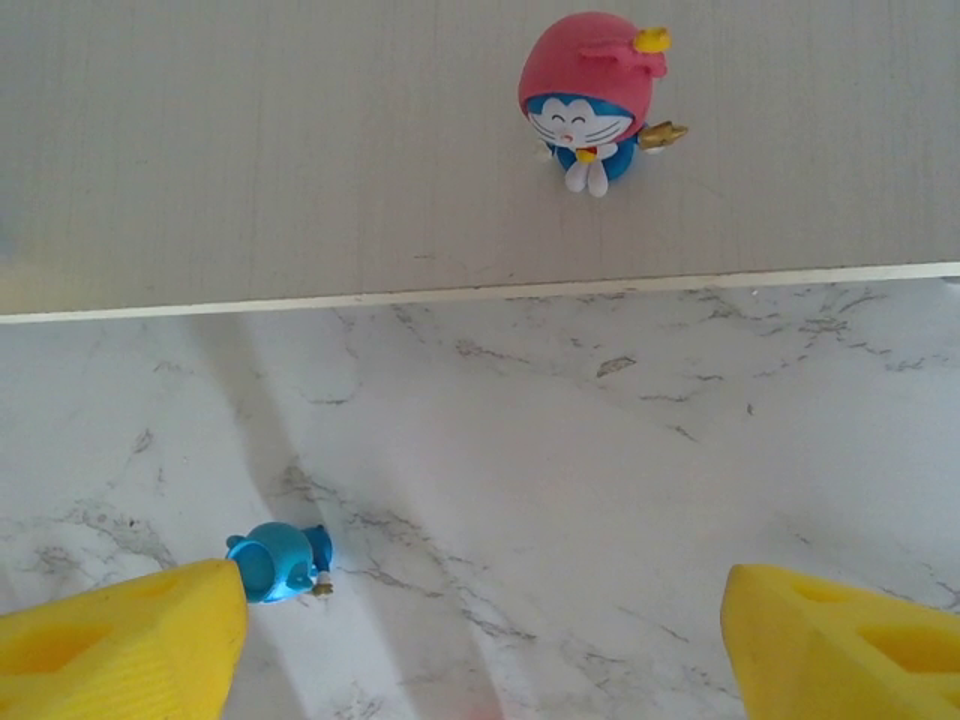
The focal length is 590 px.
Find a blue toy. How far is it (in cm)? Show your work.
Location: (279, 561)
Opposite edges: (270, 522), (295, 596)
Apparent size = √((295 - 270)² + (596 - 522)²) = 78 px
Actual size ≈ 2.8 cm
Distance = focal length × actual size / apparent size = 590 × 2.8 / 78 = 21.2 cm
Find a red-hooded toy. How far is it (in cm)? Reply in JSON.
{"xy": [590, 93], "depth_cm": 12.2}
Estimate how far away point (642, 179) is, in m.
0.157
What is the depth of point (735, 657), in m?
0.090
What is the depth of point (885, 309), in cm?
19.4
